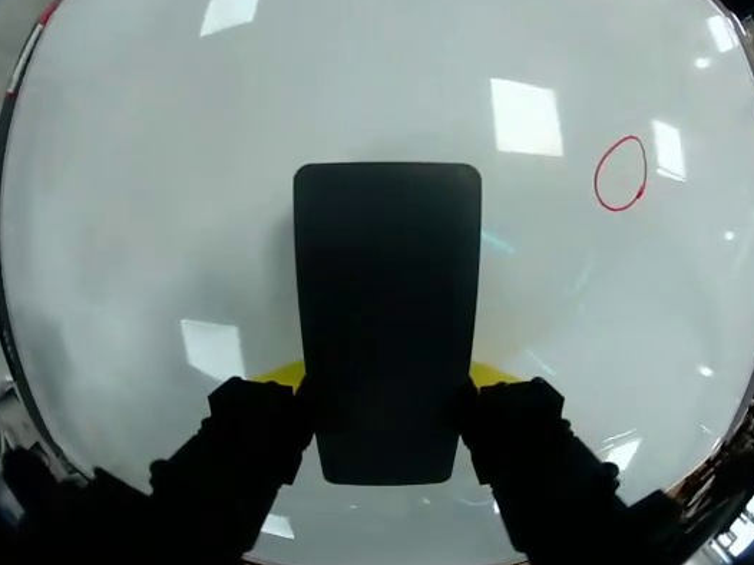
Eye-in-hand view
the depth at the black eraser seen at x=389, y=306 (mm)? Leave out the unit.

80

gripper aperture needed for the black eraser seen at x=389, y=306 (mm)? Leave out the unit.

49

